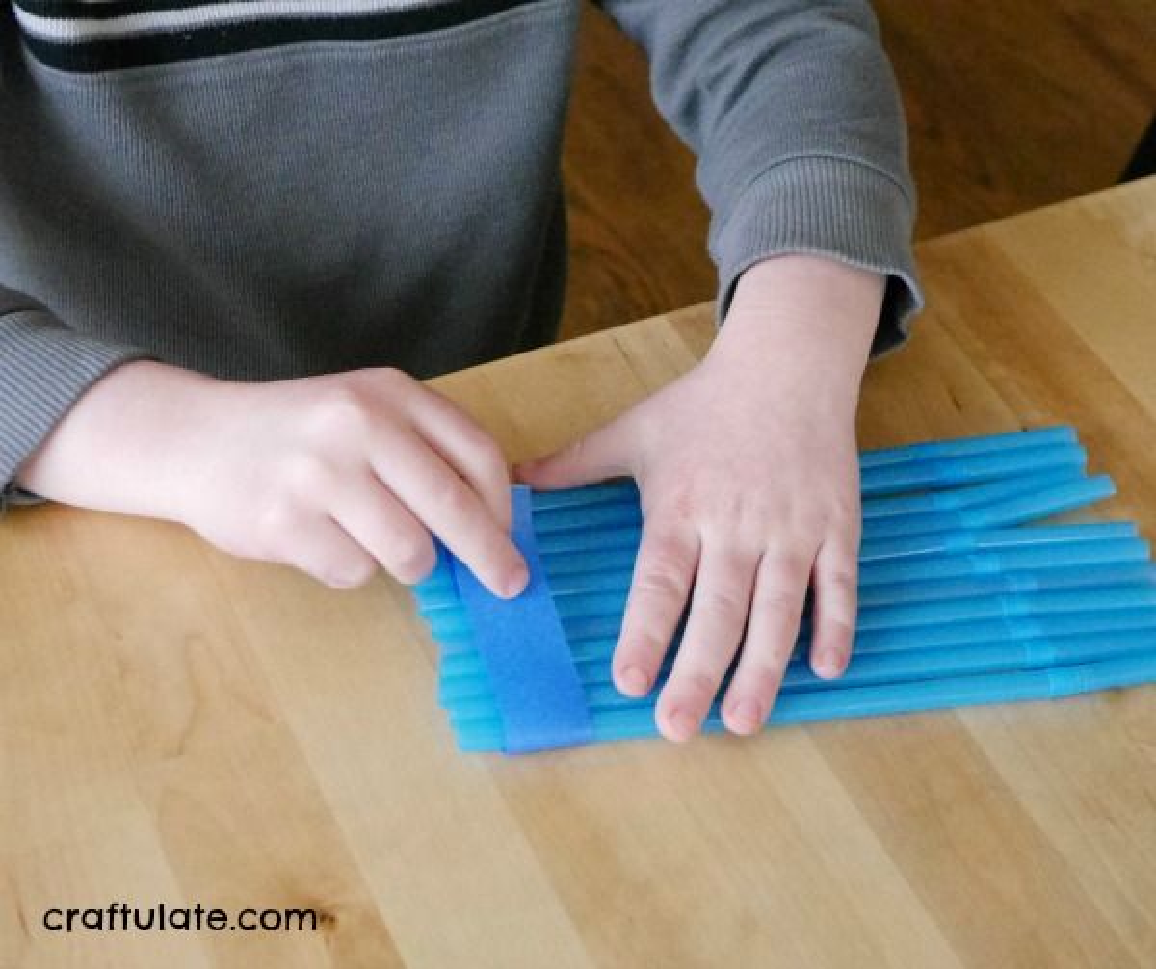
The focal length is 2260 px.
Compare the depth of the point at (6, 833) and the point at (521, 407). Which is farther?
the point at (521, 407)
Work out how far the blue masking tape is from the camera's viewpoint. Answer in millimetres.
approx. 582 millimetres
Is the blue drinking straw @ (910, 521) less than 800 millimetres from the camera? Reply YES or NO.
YES
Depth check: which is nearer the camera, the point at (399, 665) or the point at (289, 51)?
the point at (399, 665)
